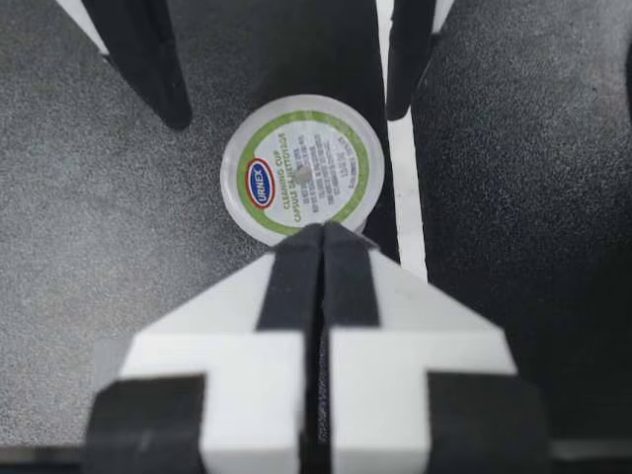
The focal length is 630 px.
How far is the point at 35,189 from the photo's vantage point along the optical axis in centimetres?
24.6

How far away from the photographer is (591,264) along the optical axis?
0.21 metres

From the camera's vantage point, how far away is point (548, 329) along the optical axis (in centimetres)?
20.5

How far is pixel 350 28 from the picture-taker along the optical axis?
0.819 ft

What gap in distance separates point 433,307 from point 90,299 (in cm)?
17.8

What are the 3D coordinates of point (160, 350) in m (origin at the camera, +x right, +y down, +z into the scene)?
(-0.017, 0.012, 0.070)

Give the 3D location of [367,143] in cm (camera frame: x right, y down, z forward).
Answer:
(1.7, -3.2, 19.8)

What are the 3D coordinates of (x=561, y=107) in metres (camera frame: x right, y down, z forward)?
(0.090, -0.051, 0.228)

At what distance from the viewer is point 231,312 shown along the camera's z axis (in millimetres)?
78

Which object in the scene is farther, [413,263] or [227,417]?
[413,263]

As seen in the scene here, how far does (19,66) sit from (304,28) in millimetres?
122

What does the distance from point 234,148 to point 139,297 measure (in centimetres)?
6.6

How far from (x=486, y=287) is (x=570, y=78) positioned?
86mm

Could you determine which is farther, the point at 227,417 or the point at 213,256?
the point at 213,256

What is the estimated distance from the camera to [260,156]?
0.667 ft

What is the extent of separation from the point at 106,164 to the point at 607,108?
7.41 inches

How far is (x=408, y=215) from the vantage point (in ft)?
0.73

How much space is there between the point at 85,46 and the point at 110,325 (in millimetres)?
121

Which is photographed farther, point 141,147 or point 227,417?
point 141,147

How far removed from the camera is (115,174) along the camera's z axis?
9.57 inches

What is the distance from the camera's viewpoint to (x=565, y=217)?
216 mm
